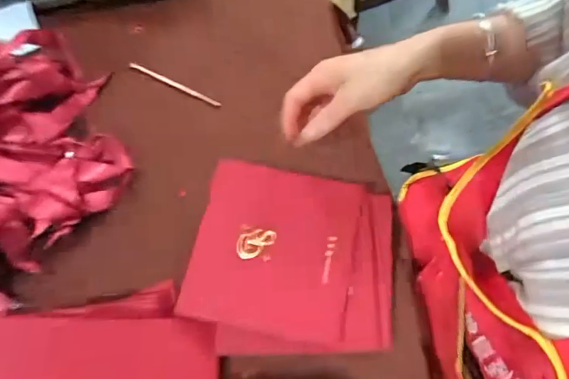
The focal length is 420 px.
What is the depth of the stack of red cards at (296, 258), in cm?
38.6
